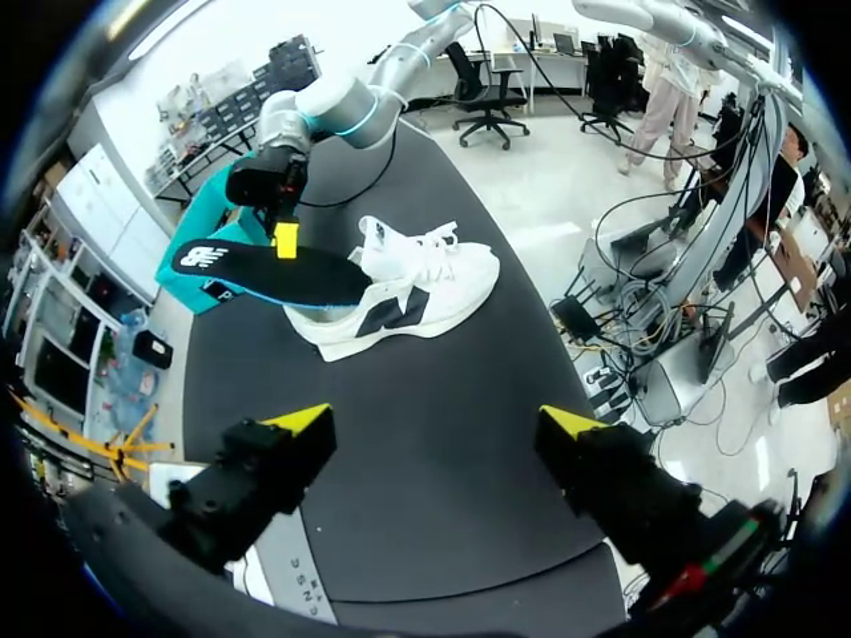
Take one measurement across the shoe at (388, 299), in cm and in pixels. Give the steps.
Physical size: about 25.5 cm
Edge pixels: (334, 361), (456, 223)
Apparent size = sqrt((456 - 334)^2 + (361 - 223)^2) = 184 px
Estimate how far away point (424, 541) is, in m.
0.251
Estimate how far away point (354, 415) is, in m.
0.344
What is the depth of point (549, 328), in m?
0.361
